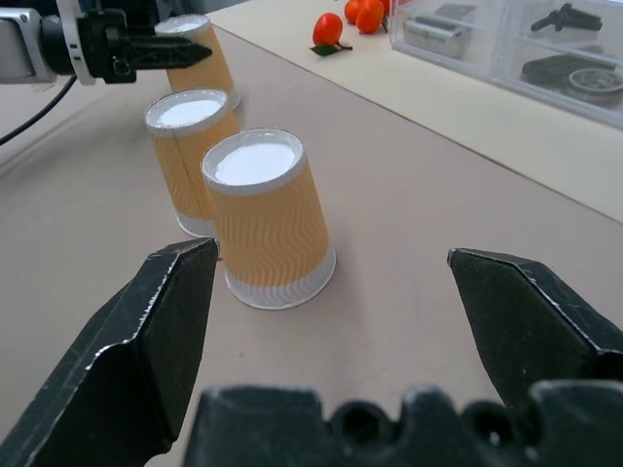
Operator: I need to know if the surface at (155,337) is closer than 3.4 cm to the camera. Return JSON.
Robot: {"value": false}
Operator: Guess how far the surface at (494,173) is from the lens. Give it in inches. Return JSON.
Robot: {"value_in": 11.4}
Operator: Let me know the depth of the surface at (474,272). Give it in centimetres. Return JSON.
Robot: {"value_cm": 8.9}
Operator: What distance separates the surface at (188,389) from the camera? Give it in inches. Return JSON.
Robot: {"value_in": 2.9}
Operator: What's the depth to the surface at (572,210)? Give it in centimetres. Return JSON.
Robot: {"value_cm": 25.2}
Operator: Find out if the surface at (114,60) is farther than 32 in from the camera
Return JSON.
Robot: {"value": false}
